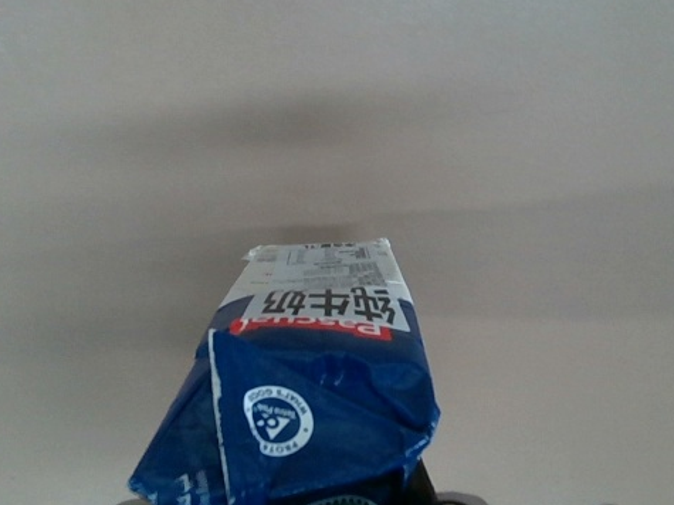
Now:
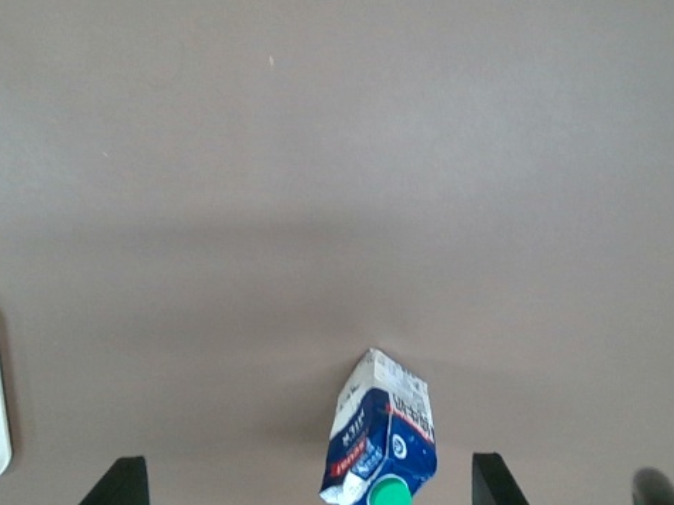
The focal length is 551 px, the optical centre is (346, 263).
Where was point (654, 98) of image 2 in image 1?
out of view
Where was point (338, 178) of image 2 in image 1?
out of view
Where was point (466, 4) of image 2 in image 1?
out of view
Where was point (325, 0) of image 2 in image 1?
out of view
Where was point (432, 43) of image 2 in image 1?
out of view
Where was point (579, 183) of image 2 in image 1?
out of view
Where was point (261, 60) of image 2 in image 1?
out of view
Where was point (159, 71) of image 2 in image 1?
out of view
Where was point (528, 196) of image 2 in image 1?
out of view
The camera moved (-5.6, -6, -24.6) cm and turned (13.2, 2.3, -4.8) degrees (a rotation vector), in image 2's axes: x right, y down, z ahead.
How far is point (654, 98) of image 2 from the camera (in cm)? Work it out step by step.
In image 1: out of view, so can't triangulate
Estimated depth ≈ 55.0 cm
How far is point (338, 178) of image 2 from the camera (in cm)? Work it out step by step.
In image 1: out of view, so can't triangulate
Estimated depth ≈ 57.9 cm
